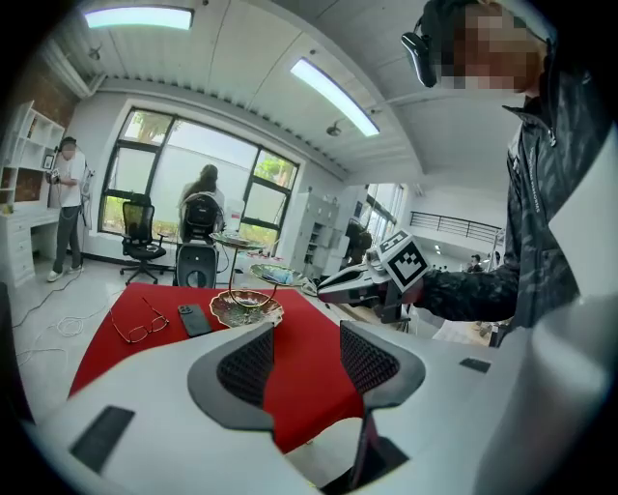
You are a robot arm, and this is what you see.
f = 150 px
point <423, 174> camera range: 201cm.
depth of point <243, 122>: 184cm.
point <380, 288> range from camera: 22cm.
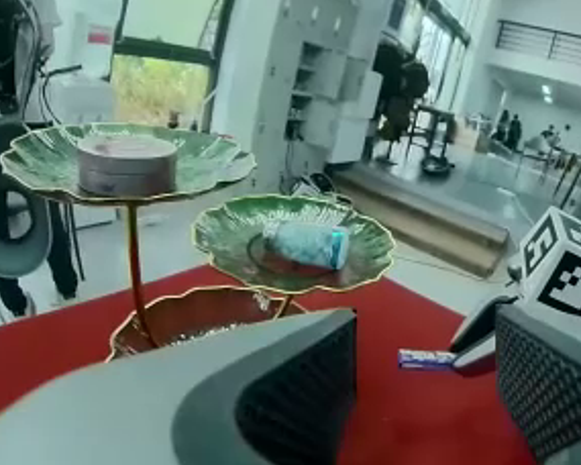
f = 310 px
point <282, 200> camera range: 42cm.
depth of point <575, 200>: 260cm.
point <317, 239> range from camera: 33cm.
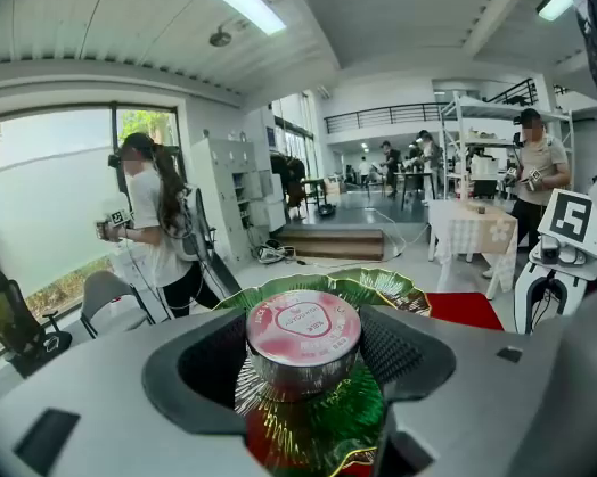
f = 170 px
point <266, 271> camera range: 237cm.
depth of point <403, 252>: 215cm.
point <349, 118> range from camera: 461cm.
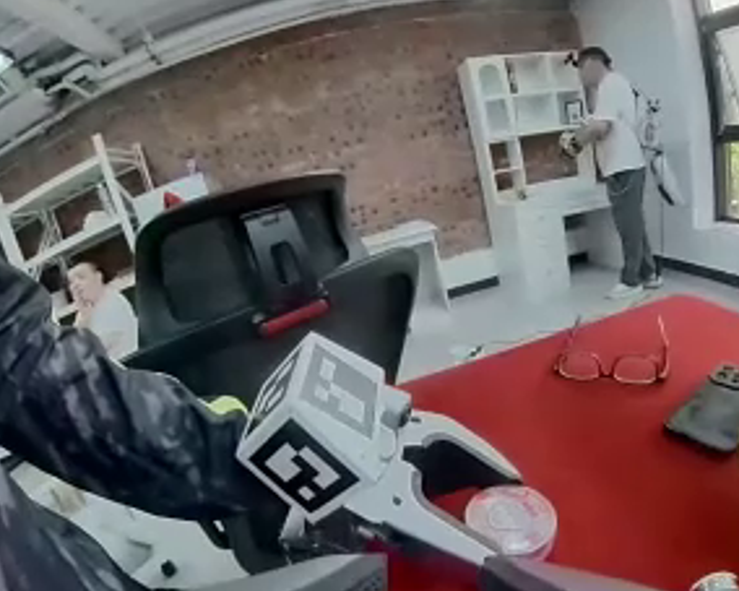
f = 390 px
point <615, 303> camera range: 252cm.
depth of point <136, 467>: 26cm.
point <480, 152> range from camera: 328cm.
